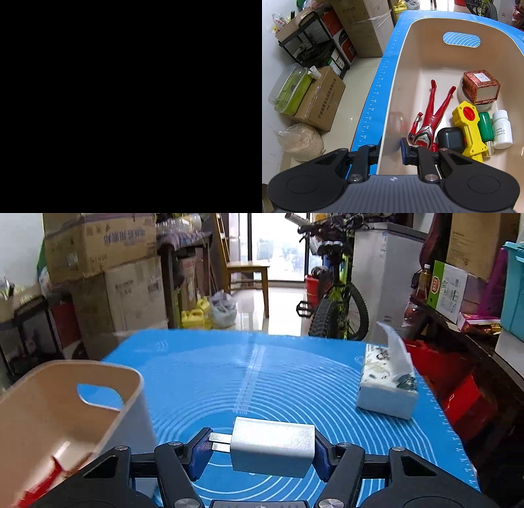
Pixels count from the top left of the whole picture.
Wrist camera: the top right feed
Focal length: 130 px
[request] I need to know which of the sack at pixel (302, 141) and the beige bin at pixel (402, 53) is farther from the camera.
[reply] sack
[request] Estimate how far from the lens the dark case at pixel (450, 137) is. (in mm)
[reply] 177
[request] What is the distance between the green bottle at pixel (485, 127) and the brown box at pixel (481, 86), measured point to point in mm?
[reply] 67
[request] If I drew a straight line from the beige bin at pixel (402, 53) to the yellow toy gun at pixel (469, 128), how long would it be in mm?
[reply] 142
[request] Camera distance of the white bottle at pixel (502, 128) in mm?
[reply] 150
[request] Range to the yellow toy gun at pixel (469, 128) in mm?
[reply] 168
[request] What distance is the green bottle at pixel (485, 127) from the camera at in mm?
[reply] 170
[request] depth check: the blue mat at pixel (376, 88) vs the brown box at pixel (481, 86), which is farther
[reply] blue mat
